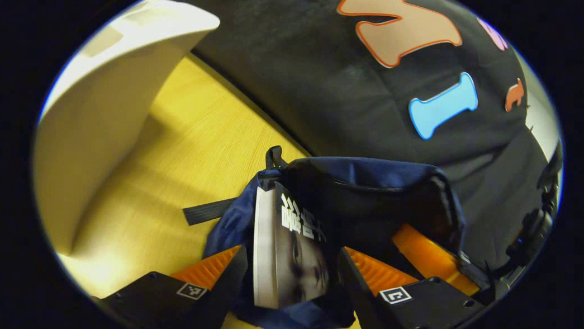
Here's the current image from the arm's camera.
Question: Which has the larger distance to the camera, point (x=419, y=97) or point (x=297, y=71)? Reply in plain English.
Answer: In terms of distance to the camera, between point (x=419, y=97) and point (x=297, y=71) the larger belongs to point (x=297, y=71).

Question: Distance of point (x=388, y=153) from the lens? Reply in plain English.
Answer: The distance between the camera and point (x=388, y=153) comes out to 29.9 cm.

Question: How far off is point (x=390, y=51) from whoever took this picture? Reply in plain English.
Answer: Point (x=390, y=51) sits 19.5 cm from the camera.

Question: Next, the distance between point (x=297, y=71) and point (x=416, y=96). Reply in plain English.
Answer: From point (x=297, y=71) to point (x=416, y=96) it is 21.2 cm.

Question: How far is point (x=416, y=96) from me, looking through this camera? Reply in plain English.
Answer: From the lens, point (x=416, y=96) is about 22.5 cm away.

Question: How far into the scene is point (x=384, y=139), counting from the camera? Reply in plain English.
Answer: Point (x=384, y=139) is at a depth of 28.9 cm.

Question: Is distance camera to point (x=382, y=121) smaller than 60 cm?
Answer: yes

